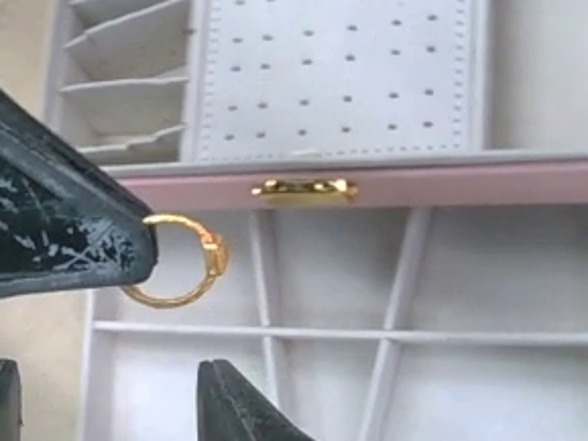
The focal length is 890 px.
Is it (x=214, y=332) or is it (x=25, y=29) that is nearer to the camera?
(x=214, y=332)

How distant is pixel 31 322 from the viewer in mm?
433

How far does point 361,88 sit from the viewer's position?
33.6 centimetres

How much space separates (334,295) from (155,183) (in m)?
0.093

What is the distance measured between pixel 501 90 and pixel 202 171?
4.52 inches

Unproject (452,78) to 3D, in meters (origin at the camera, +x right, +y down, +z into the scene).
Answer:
(0.052, -0.049, 0.327)

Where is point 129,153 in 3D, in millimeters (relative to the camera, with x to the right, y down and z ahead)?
(-68, -27, 357)

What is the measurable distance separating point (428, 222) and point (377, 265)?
27mm

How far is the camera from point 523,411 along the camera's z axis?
35.8cm

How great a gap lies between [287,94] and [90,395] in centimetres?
16.3

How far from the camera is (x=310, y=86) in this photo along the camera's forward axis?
0.342 m

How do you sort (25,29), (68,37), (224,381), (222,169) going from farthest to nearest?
1. (25,29)
2. (68,37)
3. (222,169)
4. (224,381)

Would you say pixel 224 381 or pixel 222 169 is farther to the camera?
pixel 222 169

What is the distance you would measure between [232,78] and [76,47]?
74 mm

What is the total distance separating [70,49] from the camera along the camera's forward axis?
1.226 feet

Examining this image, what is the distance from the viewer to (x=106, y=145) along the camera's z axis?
0.377m

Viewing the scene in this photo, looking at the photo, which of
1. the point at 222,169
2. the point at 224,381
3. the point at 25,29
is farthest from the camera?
the point at 25,29

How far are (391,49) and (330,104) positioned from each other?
0.093 ft

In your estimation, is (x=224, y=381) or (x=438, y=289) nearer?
(x=224, y=381)

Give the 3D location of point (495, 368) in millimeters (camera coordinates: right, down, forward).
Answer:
(77, 59, 365)

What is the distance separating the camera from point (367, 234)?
388 mm

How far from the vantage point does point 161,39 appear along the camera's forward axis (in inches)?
14.95

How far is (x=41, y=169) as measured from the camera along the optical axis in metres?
0.171
